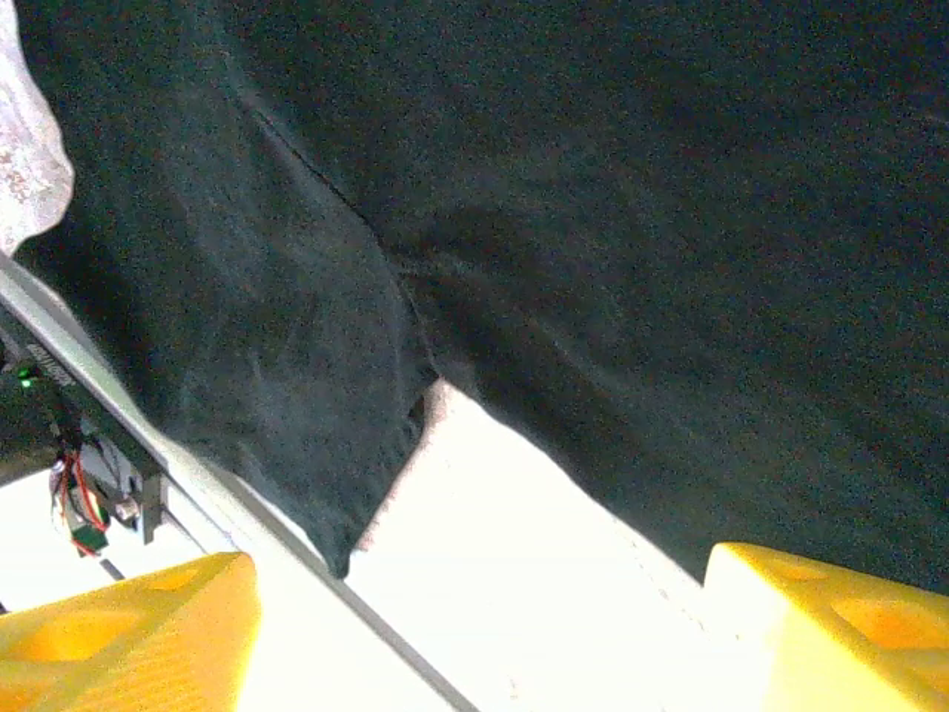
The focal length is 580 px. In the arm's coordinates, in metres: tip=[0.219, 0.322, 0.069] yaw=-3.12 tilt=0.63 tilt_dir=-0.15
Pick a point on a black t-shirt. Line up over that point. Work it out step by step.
Black t-shirt: at (650, 223)
Spot straight below the gripper: (612, 446)
Error right in the picture ≈ 0.005 m
Error up in the picture ≈ 0.051 m
Picture right, in the arm's axes = (cos(yaw), sin(yaw)) = (cos(-3.12), sin(-3.12)) = (-1.000, -0.022)
Picture up, in the arm's axes = (-sin(yaw), cos(yaw)) = (0.022, -1.000)
Move = error right · picture right + error up · picture up = 0.005 · (-1.000, -0.022) + 0.051 · (0.022, -1.000) = (-0.004, -0.051) m
New position = tip + move = (0.219, 0.322) + (-0.004, -0.051) = (0.215, 0.271) m
Distance to move = √((-0.004)² + (-0.051)²) = 0.051 m
Lined up already (within 0.02 m)? 0.051 ≥ 0.02, so no
